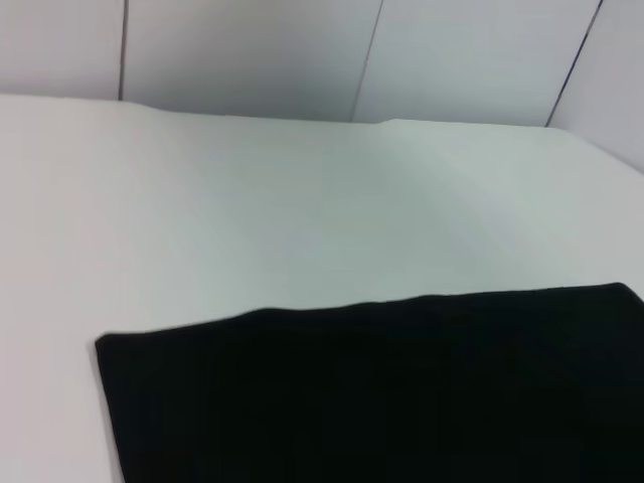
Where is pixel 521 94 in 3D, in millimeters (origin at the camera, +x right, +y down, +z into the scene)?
(329, -240, 984)

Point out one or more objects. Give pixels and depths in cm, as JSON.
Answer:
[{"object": "panelled wall", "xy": [302, 49], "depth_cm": 78.1}]

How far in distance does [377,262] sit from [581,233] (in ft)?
0.94

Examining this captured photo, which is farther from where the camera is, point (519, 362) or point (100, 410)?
point (519, 362)

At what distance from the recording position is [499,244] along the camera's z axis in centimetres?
63.6

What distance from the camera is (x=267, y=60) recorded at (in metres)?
0.77

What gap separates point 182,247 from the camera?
51.0 cm

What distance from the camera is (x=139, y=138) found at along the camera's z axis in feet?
2.16

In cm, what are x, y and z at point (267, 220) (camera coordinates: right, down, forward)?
(-4.5, -2.2, 57.3)

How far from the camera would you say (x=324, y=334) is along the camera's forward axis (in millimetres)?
457

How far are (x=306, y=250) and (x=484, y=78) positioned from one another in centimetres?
53.2

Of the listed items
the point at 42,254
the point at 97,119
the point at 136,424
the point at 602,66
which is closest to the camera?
the point at 136,424

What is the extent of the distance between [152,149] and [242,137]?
11.5 cm

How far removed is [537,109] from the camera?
101.8 centimetres

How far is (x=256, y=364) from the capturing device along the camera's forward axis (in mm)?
417

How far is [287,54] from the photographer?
0.78m

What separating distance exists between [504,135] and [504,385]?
0.58m

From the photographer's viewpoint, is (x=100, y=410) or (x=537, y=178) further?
(x=537, y=178)
